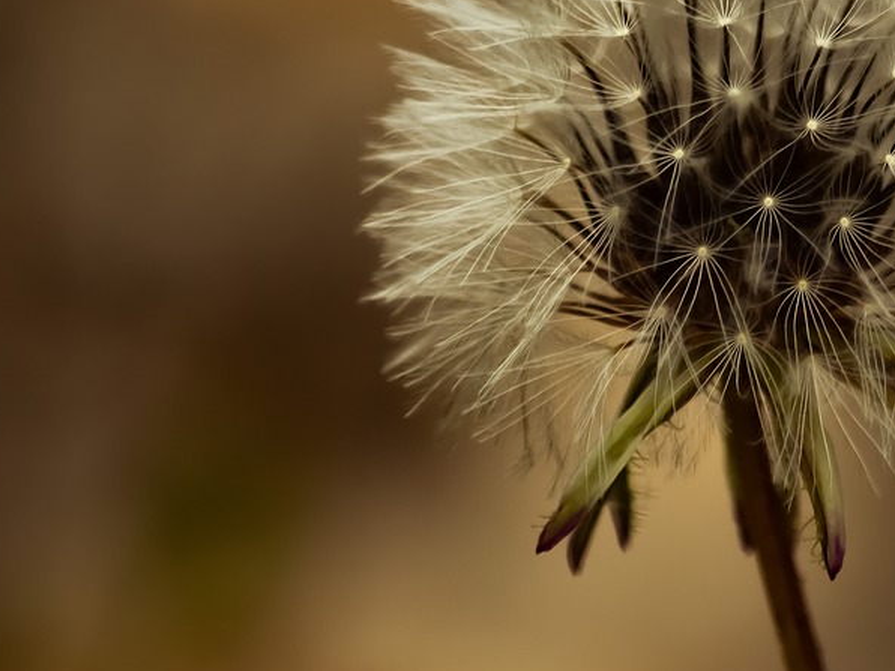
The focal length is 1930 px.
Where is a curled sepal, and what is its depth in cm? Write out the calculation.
Pixel: (619, 448)
Opposite edges: (541, 551), (682, 361)
Size in the image = √((682 − 541)² + (551 − 361)²) = 237 px
Physical size ≈ 1.3 cm
Distance = focal length × physical size ÷ size in the image = 1930 × 1.3 ÷ 237 = 10.6 cm
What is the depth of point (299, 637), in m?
0.148
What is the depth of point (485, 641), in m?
0.148
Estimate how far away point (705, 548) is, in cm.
14.7
